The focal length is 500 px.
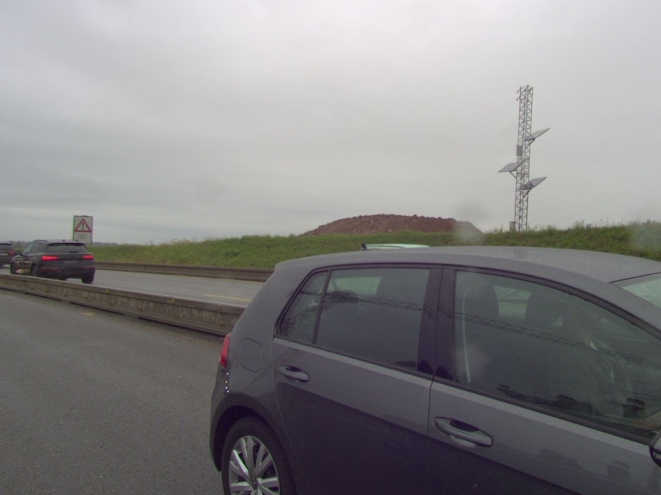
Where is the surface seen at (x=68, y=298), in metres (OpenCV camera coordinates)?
(-6.56, 1.23, 13.37)

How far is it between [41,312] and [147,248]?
129 feet

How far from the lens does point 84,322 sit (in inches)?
396

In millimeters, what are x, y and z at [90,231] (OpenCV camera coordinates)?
(-17560, -1251, 38796)

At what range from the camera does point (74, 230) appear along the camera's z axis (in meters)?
38.2

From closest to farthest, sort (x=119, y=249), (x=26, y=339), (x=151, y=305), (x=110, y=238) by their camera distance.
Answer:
(x=26, y=339) < (x=151, y=305) < (x=110, y=238) < (x=119, y=249)

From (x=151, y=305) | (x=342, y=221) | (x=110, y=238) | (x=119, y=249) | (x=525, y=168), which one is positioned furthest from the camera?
(x=119, y=249)

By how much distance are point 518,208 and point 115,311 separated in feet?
92.6

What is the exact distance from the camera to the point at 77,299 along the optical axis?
42.4 feet

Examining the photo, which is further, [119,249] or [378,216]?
[119,249]

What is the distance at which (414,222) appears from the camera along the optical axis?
4221 cm

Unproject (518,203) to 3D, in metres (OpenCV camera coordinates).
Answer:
(12.90, -2.96, 33.07)

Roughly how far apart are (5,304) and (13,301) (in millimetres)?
455

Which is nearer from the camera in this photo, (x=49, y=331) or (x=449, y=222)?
(x=49, y=331)

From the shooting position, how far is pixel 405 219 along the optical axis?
42.8 m

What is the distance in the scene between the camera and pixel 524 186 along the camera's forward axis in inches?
1272

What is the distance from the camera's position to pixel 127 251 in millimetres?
50714

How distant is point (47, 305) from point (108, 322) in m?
4.06

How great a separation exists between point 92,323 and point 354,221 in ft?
123

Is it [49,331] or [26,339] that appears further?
[49,331]

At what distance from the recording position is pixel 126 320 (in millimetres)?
10332

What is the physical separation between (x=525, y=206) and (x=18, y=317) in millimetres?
29423

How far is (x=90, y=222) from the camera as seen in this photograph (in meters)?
38.8
